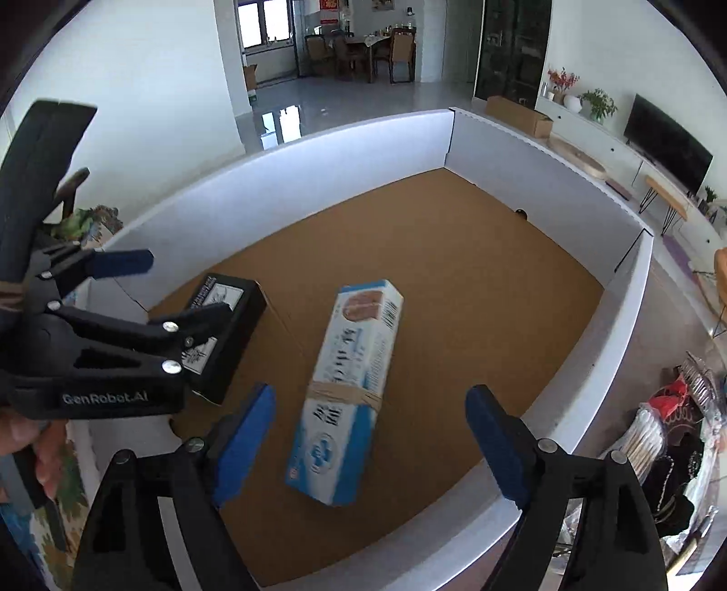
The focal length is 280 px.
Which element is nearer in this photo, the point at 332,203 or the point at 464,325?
the point at 464,325

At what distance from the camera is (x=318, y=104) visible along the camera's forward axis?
223.5cm

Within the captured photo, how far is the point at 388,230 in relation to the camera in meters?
0.279

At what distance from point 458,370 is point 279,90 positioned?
4418 mm

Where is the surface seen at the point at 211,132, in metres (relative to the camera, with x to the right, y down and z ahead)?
(-1.094, -1.251, 1.417)

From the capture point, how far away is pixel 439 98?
7.755ft

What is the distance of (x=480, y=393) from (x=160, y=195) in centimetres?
223.5

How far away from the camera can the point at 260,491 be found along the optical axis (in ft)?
0.482

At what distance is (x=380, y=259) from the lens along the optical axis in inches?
10.08

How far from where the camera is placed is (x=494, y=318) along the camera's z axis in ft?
0.722

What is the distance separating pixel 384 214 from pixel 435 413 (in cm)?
21.4

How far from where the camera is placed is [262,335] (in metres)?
0.211

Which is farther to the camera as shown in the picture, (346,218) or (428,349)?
(346,218)

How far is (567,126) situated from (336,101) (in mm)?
2299

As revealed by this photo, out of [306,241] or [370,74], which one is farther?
[370,74]

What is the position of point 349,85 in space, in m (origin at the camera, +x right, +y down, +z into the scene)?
(-0.252, -2.939, 2.731)

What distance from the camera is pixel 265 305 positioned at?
0.225 m
